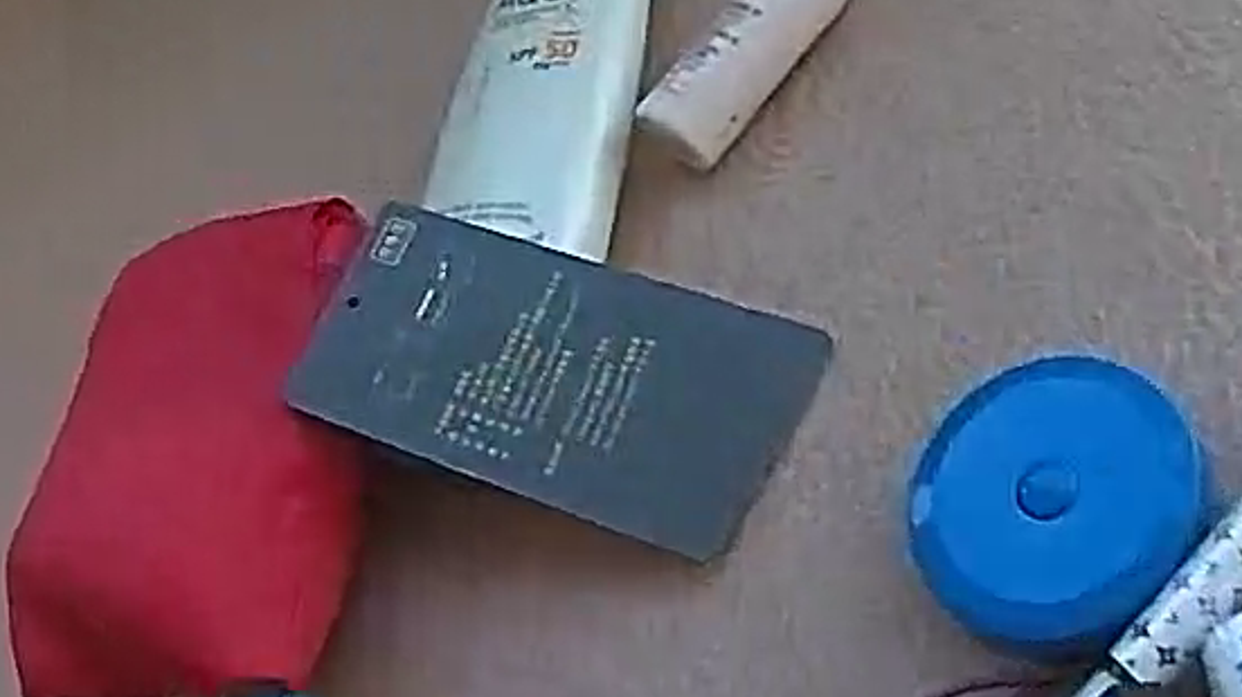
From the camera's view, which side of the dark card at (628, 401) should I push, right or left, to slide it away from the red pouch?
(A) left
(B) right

A

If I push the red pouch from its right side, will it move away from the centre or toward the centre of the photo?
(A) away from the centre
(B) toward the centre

A

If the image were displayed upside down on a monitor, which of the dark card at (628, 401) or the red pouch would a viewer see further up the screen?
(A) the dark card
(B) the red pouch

B

